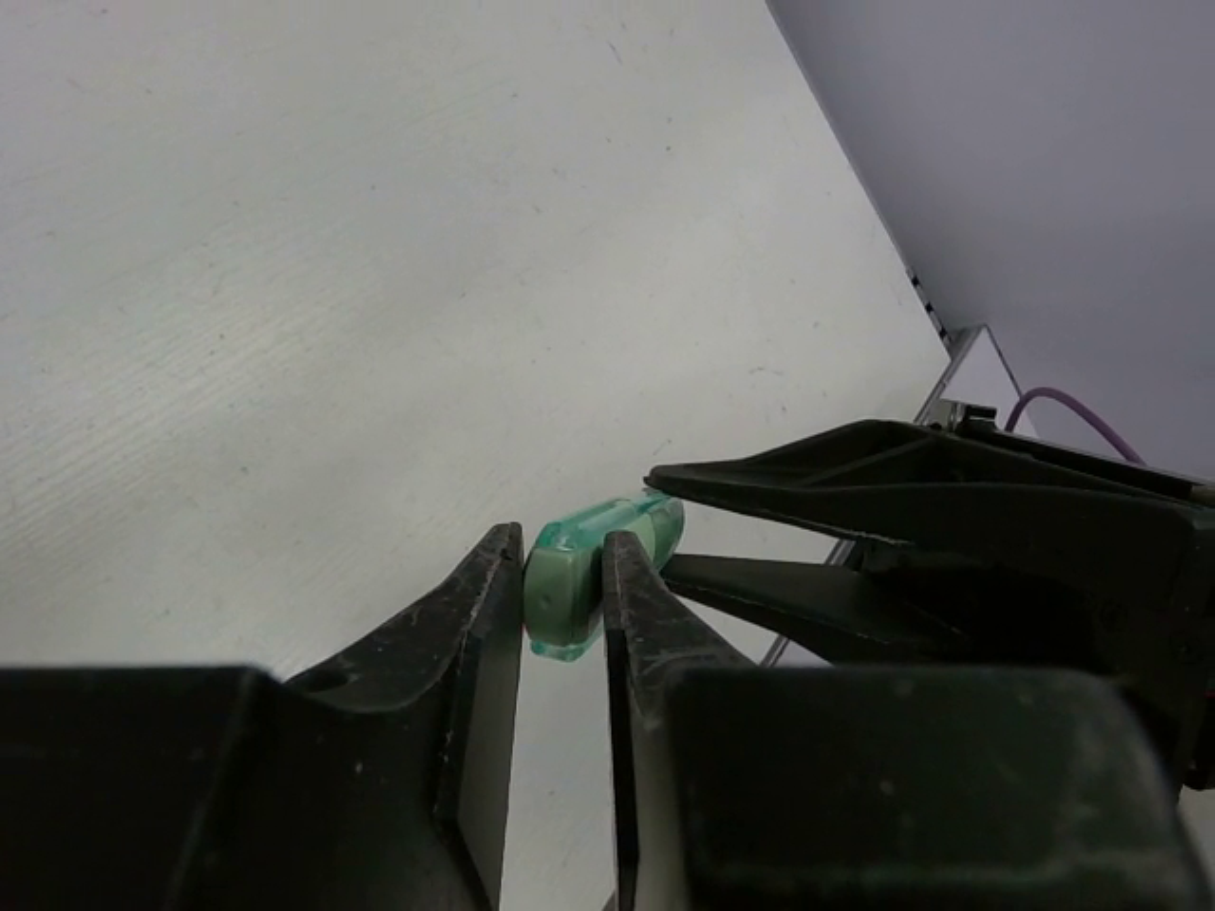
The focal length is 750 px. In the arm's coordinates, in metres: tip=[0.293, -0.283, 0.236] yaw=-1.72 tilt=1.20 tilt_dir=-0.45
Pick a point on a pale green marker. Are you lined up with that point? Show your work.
Pale green marker: pixel (562, 589)
Going straight down, the gripper lands at: (566, 546)
Offset right in the image ≈ -0.006 m
Offset up in the image ≈ -0.009 m
Image right, in the arm's axes = (cos(yaw), sin(yaw)) = (cos(-1.72), sin(-1.72)) = (-0.149, -0.989)
Image up, in the arm's axes = (-sin(yaw), cos(yaw)) = (0.989, -0.149)
Move = offset right × image right + offset up × image up = -0.006 × (-0.149, -0.989) + (-0.009) × (0.989, -0.149) = (-0.008, 0.007) m
Target = tip + move = (0.293, -0.283) + (-0.008, 0.007) = (0.285, -0.276) m
Distance to move = √((-0.008)² + 0.007²) = 0.011 m
Lined up (within 0.02 m)? 0.011 < 0.02, so yes
